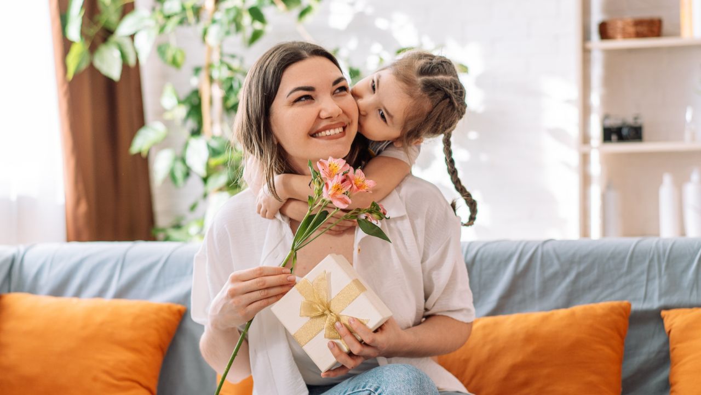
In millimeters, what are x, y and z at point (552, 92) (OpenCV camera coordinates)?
(947, -492, 3336)

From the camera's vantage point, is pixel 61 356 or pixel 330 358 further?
pixel 61 356

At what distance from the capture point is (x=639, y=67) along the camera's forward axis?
10.5 feet

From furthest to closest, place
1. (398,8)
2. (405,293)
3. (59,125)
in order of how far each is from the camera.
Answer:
(398,8) > (59,125) > (405,293)

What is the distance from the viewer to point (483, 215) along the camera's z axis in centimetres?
345

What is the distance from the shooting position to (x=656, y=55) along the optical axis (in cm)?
319

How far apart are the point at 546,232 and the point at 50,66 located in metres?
2.32

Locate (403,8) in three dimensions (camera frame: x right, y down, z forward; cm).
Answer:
(26, -92, 347)

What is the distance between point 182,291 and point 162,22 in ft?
4.81

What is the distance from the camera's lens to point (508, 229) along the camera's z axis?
11.3ft

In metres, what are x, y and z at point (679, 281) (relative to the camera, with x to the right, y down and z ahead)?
(0.83, 0.21, 1.79)

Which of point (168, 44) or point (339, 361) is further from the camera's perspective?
point (168, 44)

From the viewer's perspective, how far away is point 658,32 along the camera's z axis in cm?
299

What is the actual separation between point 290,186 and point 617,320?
2.99ft

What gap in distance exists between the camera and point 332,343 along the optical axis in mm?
1111

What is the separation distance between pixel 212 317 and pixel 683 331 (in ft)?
3.67

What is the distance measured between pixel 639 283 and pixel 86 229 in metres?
2.17

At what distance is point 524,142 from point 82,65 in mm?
1990

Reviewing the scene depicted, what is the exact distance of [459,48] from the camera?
3418mm

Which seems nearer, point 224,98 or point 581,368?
point 581,368

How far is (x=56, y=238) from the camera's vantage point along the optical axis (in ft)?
9.64

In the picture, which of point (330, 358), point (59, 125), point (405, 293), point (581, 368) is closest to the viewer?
point (330, 358)

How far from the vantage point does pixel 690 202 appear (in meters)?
2.91
